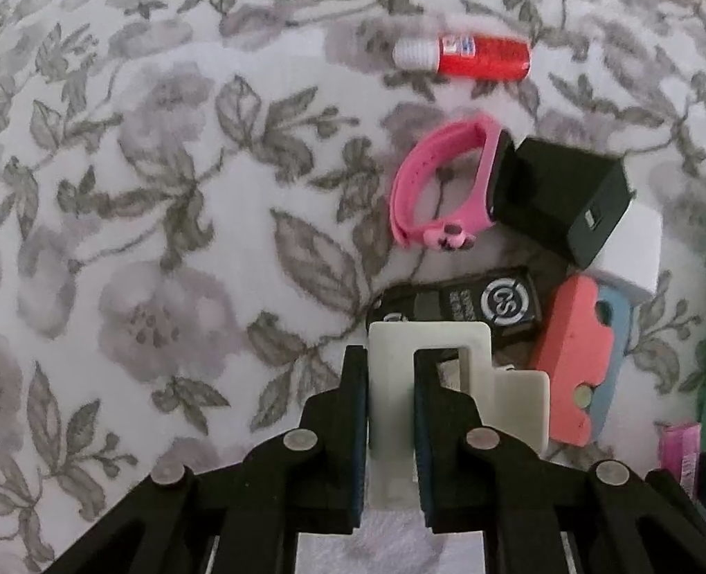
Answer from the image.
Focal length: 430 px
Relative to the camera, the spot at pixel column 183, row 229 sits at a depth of 19.0 cm.
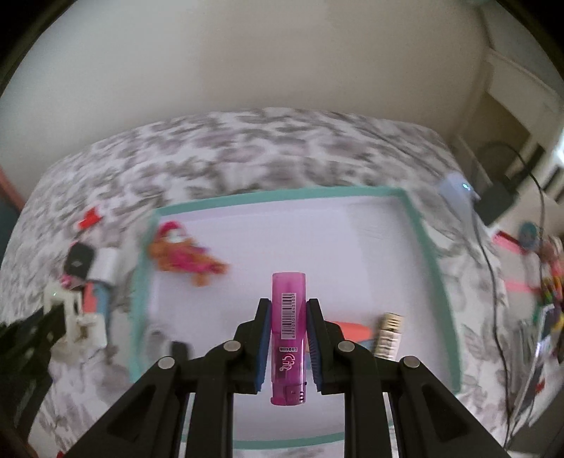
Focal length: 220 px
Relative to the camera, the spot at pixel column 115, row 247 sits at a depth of 22.1 cm.
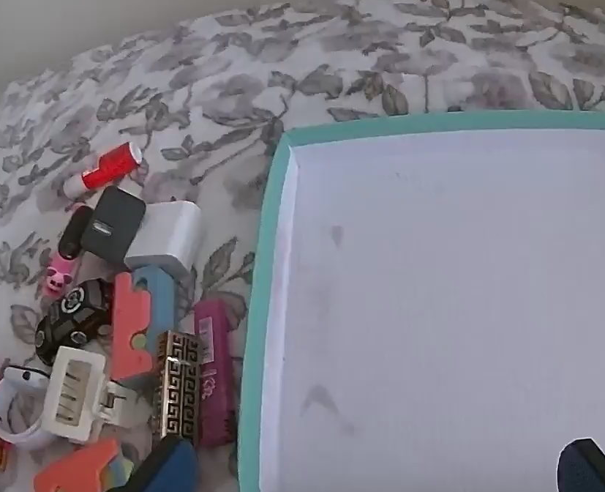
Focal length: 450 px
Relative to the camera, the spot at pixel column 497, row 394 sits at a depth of 18.3 cm.
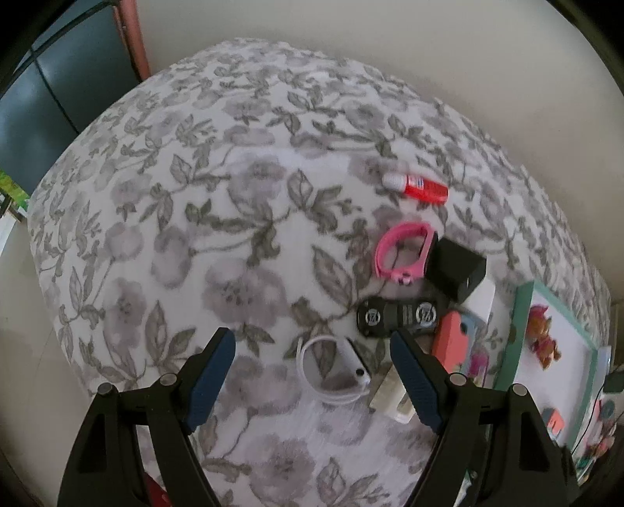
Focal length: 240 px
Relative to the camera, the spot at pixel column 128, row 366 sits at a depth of 16.2 cm.
